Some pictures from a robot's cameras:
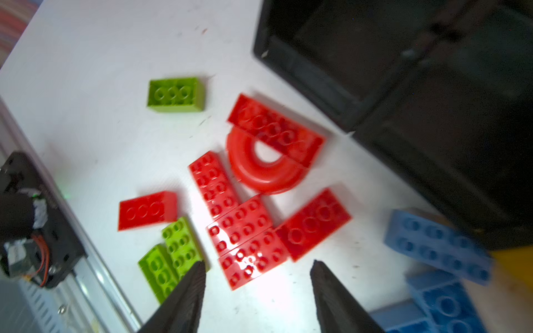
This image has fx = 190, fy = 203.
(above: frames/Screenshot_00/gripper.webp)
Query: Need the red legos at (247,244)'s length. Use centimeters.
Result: 6.4 cm
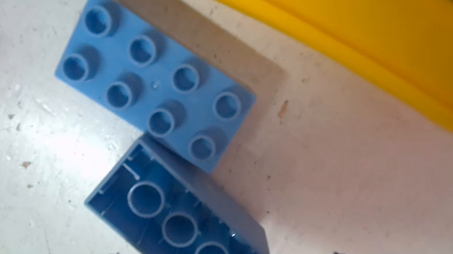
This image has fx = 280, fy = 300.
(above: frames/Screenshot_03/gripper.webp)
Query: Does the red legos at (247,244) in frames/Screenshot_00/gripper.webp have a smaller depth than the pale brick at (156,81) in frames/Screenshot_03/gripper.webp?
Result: No
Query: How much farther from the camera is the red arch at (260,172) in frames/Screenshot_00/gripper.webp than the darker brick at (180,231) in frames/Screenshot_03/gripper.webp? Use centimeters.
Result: 8.5 cm
